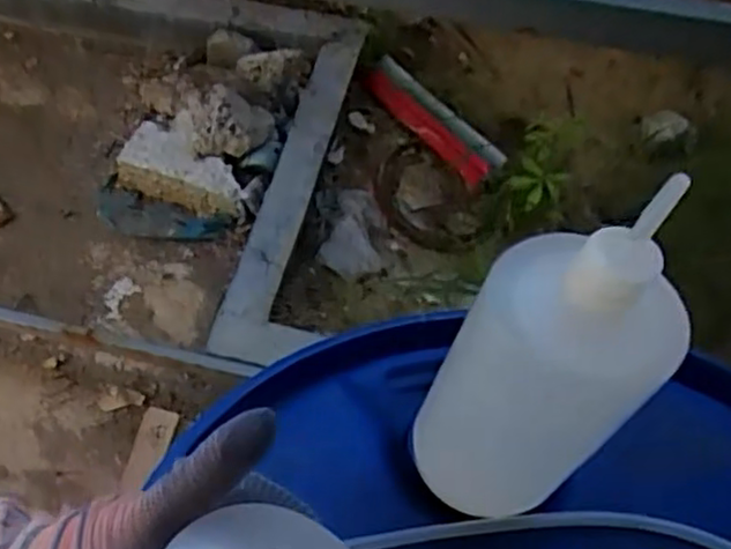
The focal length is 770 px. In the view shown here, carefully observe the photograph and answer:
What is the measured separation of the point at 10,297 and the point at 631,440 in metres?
1.513

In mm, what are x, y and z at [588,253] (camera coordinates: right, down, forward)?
(92, -8, 364)

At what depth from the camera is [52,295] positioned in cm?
176.6

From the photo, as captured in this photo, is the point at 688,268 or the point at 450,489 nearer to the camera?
the point at 450,489

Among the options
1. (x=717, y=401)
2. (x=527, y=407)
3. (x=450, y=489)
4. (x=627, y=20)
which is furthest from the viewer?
(x=627, y=20)

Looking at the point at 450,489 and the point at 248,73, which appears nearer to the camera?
the point at 450,489

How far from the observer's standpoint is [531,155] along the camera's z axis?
6.341ft

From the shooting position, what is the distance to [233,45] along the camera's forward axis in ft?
6.878

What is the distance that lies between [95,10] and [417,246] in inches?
46.82

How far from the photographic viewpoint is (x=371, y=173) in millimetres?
2011

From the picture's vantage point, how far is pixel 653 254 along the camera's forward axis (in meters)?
0.350

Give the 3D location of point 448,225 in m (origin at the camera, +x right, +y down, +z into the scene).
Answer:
(0.186, -0.114, 1.972)

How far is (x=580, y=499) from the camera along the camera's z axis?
0.499m

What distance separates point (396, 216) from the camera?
6.535 ft

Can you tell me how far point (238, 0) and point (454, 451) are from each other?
6.331ft

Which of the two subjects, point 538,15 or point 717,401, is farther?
point 538,15

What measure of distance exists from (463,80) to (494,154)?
41.1 cm

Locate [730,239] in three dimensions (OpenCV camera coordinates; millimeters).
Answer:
(796, -68, 1977)

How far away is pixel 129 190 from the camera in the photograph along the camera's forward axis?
1883mm

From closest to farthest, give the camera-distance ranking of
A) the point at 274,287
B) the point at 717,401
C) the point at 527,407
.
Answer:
the point at 527,407, the point at 717,401, the point at 274,287

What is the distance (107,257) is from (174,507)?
5.337ft

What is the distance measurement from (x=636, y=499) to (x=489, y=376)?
0.532 ft

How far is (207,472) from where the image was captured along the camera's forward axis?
27.3 centimetres
